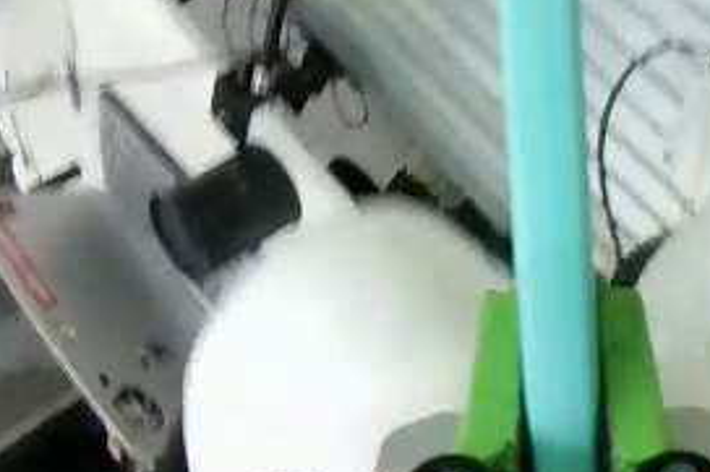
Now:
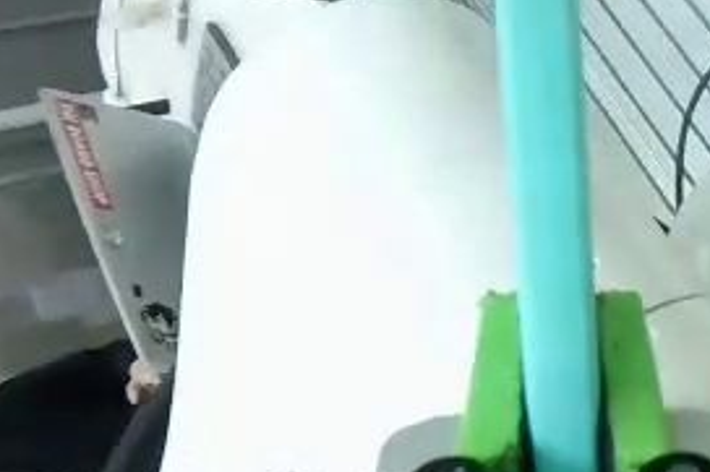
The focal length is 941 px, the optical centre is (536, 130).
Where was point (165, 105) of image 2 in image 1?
[76, 170]
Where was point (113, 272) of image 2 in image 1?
[75, 366]
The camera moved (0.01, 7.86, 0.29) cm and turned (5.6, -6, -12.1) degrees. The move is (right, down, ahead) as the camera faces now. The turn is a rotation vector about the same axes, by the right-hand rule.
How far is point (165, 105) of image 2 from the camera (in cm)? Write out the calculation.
In image 1: (76, 170)
Lens distortion: too large to triangulate
Estimated depth ≈ 112.5 cm
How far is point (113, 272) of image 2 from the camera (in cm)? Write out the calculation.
In image 1: (75, 366)
Lens distortion: too large to triangulate
Estimated depth ≈ 79.3 cm
